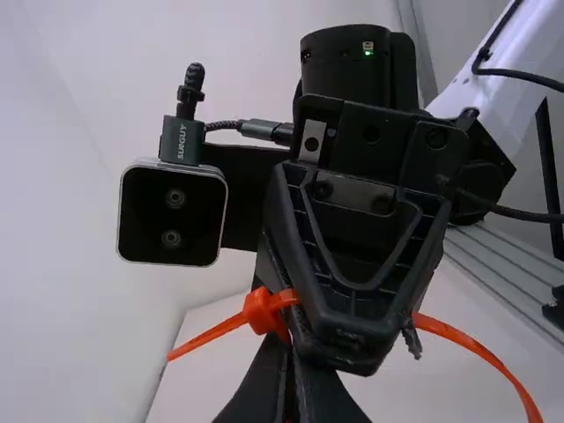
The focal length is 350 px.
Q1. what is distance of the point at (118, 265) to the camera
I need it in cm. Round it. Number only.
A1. 75

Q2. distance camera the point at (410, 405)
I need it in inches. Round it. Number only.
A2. 18

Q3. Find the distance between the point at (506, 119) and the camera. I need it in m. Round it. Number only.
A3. 0.24

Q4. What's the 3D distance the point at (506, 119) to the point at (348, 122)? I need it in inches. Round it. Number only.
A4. 7

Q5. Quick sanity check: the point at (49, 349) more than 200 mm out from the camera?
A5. yes

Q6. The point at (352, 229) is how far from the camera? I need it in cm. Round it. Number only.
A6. 12

